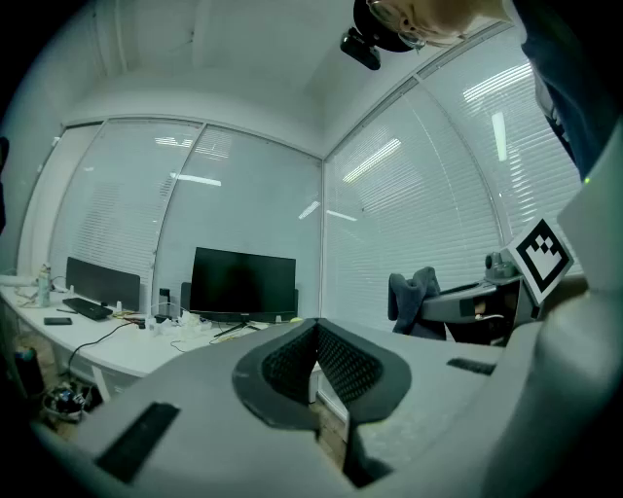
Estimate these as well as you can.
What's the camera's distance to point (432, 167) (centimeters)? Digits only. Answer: 55.6
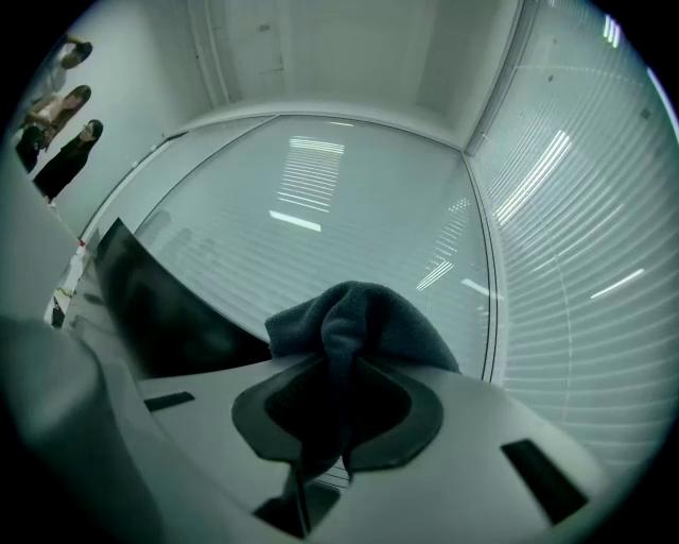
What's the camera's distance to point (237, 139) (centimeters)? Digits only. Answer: 69.6
